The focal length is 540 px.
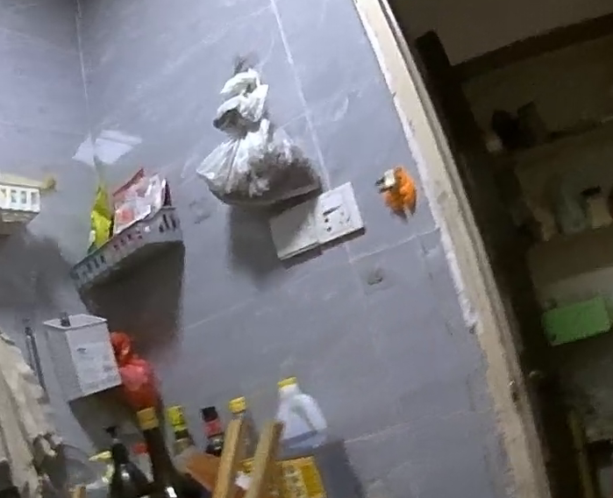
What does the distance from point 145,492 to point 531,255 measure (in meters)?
1.645

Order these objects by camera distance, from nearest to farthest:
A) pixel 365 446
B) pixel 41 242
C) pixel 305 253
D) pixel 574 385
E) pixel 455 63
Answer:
pixel 365 446 → pixel 305 253 → pixel 41 242 → pixel 574 385 → pixel 455 63

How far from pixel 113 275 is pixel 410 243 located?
2.124 feet

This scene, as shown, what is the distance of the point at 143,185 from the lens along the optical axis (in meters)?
1.109

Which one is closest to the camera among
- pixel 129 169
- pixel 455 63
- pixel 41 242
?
pixel 41 242

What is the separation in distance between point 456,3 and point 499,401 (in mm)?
1768

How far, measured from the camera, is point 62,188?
1191 mm

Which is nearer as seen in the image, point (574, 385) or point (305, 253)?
point (305, 253)

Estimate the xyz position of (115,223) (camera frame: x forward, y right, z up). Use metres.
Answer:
(1.102, -0.403, 0.070)

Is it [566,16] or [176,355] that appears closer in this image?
[176,355]

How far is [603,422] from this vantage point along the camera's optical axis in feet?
5.556

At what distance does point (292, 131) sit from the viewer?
3.296 feet

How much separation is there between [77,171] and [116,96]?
0.692 ft

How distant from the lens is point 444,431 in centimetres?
80.6

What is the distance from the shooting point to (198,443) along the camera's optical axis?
3.373 ft

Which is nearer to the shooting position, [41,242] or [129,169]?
[41,242]

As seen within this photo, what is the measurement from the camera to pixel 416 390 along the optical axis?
2.747 ft

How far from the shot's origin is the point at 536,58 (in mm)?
2040

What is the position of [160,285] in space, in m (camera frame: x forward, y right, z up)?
(1.132, -0.311, -0.068)

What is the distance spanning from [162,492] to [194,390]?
262 mm

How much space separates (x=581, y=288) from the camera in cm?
186.8

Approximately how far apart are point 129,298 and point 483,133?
1.562 meters

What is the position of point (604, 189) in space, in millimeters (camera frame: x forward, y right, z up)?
(1860, 1125, 288)
